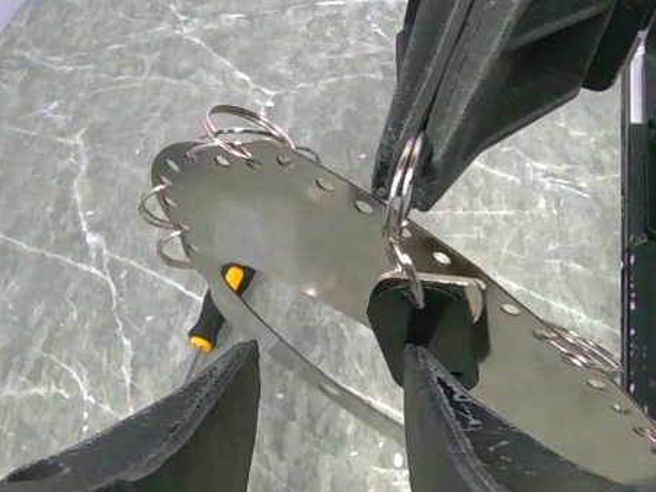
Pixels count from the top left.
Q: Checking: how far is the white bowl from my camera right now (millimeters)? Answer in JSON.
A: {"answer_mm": null}
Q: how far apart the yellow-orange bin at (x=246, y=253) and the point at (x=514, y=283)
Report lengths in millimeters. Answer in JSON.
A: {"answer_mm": null}
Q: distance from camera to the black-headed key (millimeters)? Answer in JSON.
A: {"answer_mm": 130}
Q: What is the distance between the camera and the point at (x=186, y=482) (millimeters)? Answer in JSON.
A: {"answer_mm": 85}
